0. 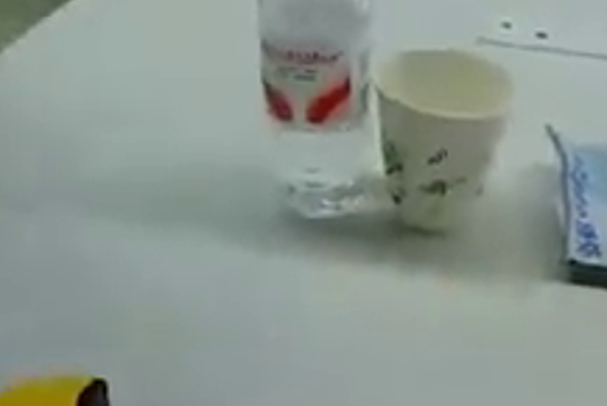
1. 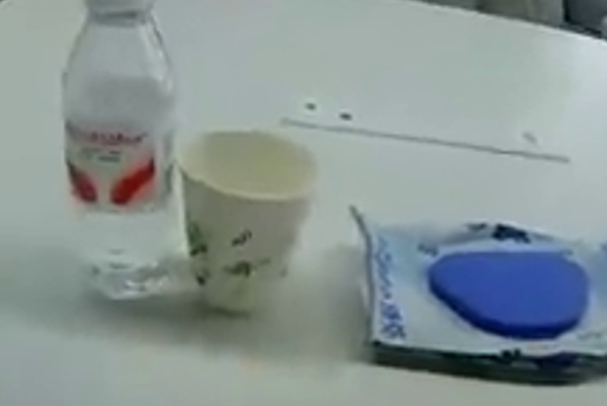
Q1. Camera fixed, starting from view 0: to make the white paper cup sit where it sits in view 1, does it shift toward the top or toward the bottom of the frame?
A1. Toward the bottom

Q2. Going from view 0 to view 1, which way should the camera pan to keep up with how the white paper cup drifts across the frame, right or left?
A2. Left

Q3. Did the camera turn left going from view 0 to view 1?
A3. No

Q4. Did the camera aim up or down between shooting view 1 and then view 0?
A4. Down

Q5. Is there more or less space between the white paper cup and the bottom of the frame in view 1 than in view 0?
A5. Less

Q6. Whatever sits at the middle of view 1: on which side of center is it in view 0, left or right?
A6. Right

